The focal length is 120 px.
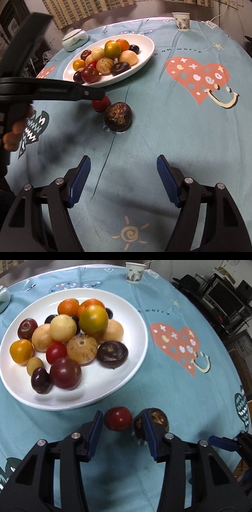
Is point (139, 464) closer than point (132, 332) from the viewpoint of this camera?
Yes

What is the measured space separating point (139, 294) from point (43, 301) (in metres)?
0.264

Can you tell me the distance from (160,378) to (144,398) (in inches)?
1.80

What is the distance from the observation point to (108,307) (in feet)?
0.659

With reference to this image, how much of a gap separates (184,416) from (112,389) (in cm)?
13.3

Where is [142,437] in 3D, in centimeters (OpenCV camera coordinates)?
(2.1, 6.7, 14.3)

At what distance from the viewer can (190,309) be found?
1.013 ft

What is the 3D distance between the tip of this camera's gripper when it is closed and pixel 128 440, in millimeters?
43

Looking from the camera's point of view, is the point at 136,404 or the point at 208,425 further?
the point at 208,425

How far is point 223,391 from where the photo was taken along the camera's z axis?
22.9 centimetres

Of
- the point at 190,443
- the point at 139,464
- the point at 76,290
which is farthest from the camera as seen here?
the point at 76,290

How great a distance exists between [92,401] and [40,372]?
7.1cm

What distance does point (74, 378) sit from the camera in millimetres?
124

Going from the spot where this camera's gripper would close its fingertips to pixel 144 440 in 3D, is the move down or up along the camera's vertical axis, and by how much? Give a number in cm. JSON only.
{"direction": "down", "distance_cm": 4.2}

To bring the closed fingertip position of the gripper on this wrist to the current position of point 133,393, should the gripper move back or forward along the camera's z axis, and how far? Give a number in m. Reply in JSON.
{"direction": "forward", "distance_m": 0.036}

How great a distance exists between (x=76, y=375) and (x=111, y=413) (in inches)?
2.30

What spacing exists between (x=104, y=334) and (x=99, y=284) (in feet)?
0.847

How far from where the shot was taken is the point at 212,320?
0.665 m

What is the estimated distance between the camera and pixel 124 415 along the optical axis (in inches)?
5.25

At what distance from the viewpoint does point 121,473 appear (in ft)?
0.414

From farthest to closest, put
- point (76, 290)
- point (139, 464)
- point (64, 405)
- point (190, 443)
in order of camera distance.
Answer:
point (76, 290) → point (139, 464) → point (64, 405) → point (190, 443)

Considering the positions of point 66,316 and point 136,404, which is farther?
point 136,404

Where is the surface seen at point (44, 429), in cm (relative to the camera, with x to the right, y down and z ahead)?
(-10.3, 5.6, 11.9)

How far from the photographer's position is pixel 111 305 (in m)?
0.200

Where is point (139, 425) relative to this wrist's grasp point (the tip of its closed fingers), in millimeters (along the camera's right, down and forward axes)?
(21, 18, 11)

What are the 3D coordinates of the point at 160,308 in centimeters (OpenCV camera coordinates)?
(9.7, -21.4, 26.7)

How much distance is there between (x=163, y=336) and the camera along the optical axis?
0.225 m
